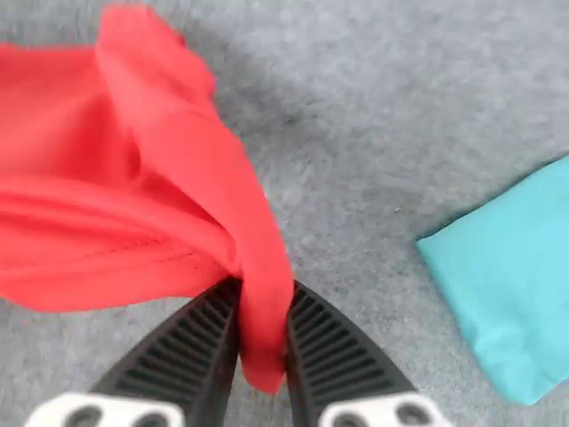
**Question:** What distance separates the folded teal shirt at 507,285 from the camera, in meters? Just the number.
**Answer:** 0.311

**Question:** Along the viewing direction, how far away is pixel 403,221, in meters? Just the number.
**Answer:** 0.324

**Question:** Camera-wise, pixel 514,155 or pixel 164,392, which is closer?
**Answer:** pixel 164,392

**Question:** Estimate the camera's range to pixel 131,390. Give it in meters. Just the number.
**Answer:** 0.079

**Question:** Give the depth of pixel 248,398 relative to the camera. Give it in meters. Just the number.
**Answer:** 0.297

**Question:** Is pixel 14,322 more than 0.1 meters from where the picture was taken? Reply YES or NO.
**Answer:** YES

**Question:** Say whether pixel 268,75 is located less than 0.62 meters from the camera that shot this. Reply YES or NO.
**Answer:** YES

